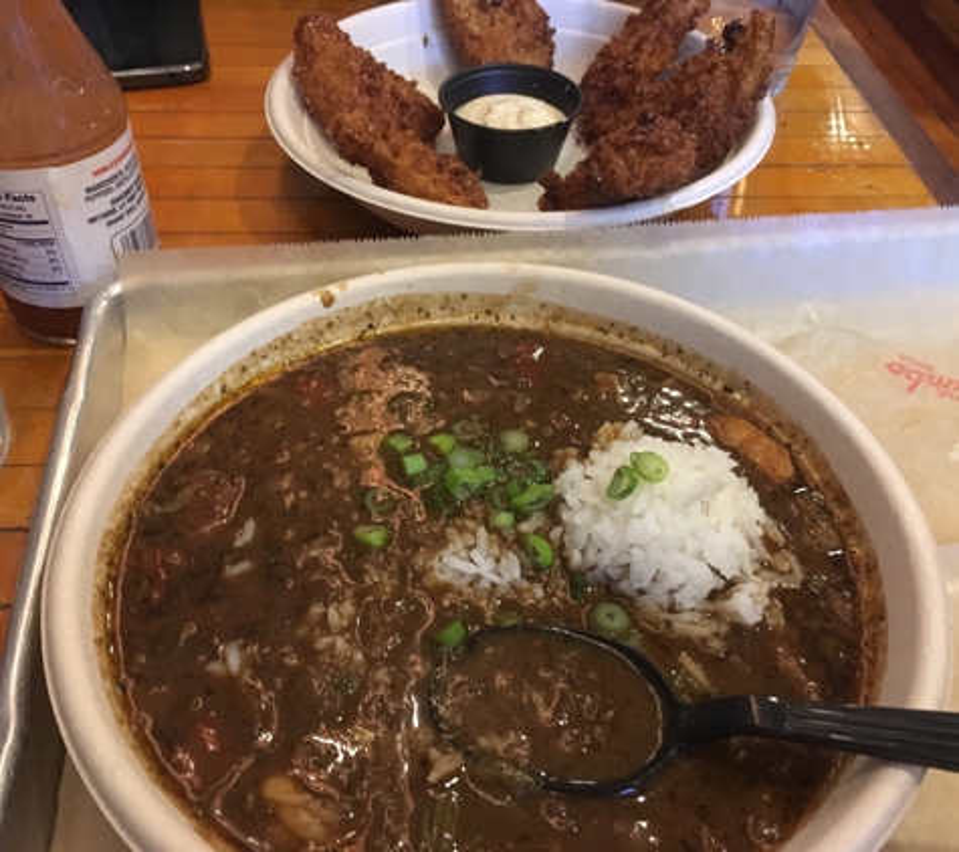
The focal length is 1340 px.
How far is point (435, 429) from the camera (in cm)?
50.1
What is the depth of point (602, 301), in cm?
52.5
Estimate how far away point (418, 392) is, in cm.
51.3
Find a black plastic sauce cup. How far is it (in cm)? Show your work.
Position in the image: (509, 142)
Edges: (451, 122), (578, 114)
Apparent size = sqrt((578 - 451)^2 + (122 - 114)^2) = 127 px
True size: about 6.0 cm
Depth = focal length * true size / apparent size = 1340 * 6.0 / 127 = 63.3 cm
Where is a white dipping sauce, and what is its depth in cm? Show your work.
Position in the image: (509, 112)
Edges: (457, 110), (564, 116)
Apparent size = sqrt((564 - 457)^2 + (116 - 110)^2) = 107 px
True size: about 5.2 cm
Depth = focal length * true size / apparent size = 1340 * 5.2 / 107 = 65.1 cm
